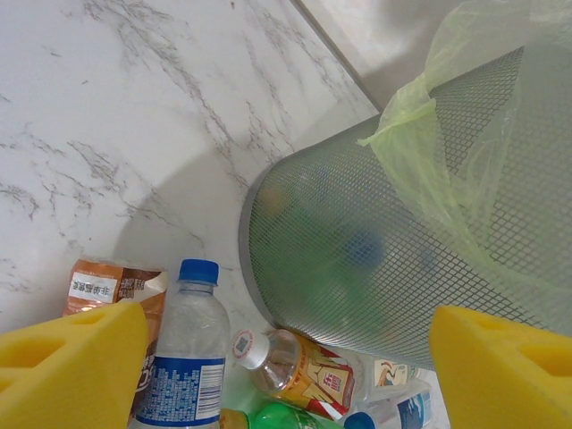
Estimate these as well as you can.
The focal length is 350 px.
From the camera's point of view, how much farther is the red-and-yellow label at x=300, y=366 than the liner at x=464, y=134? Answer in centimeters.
11.9cm
